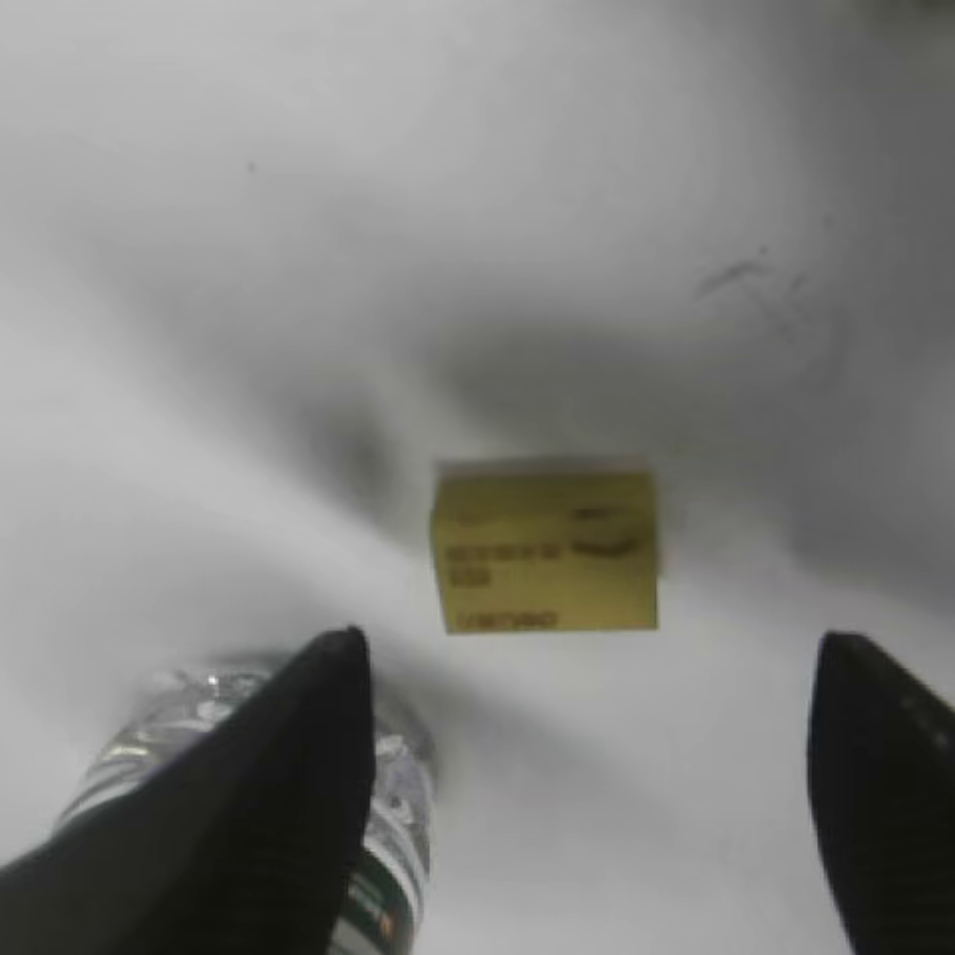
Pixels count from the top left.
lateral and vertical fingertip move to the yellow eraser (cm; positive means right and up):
(-0.5, 1.1)
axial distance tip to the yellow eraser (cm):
2.6
